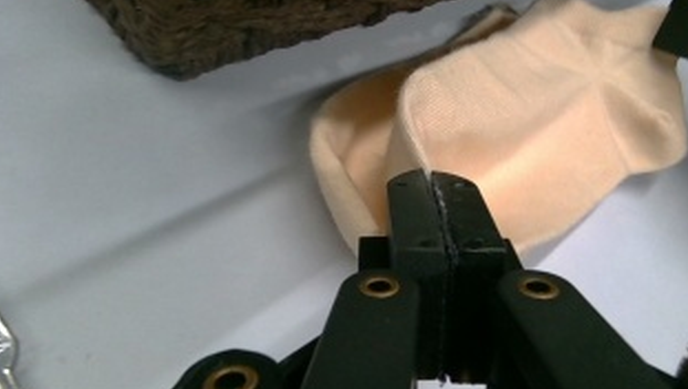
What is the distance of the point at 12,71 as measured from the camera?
123 mm

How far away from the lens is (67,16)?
0.443 feet

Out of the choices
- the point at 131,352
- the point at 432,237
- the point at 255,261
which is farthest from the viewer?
the point at 255,261

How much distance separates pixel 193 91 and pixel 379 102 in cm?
5.3

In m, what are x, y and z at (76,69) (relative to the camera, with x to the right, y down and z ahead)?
(-0.069, -0.032, 0.129)

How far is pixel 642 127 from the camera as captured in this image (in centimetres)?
17.1

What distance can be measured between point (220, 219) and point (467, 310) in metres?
0.073

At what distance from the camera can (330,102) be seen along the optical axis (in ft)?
0.444

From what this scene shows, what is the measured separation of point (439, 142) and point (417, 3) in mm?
102

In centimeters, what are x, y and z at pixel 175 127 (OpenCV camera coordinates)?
(-4.5, -1.8, 13.4)

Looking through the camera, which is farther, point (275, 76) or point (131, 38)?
point (275, 76)

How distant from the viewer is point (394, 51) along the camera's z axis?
0.184m

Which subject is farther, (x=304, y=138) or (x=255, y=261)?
(x=304, y=138)

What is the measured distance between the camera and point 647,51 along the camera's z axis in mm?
196

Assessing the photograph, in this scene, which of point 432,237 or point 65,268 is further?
point 65,268

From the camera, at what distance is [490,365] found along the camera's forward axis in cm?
7.7

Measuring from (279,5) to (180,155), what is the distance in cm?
5.1

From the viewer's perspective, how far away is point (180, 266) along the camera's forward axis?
11.8cm

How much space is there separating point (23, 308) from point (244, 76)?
8.4 cm

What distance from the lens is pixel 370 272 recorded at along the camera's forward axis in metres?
0.075

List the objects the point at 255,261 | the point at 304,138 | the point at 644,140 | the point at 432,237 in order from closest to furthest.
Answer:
the point at 432,237 < the point at 255,261 < the point at 304,138 < the point at 644,140

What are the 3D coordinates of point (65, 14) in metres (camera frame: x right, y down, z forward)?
(-0.074, -0.048, 0.135)

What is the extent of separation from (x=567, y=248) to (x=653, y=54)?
0.317ft
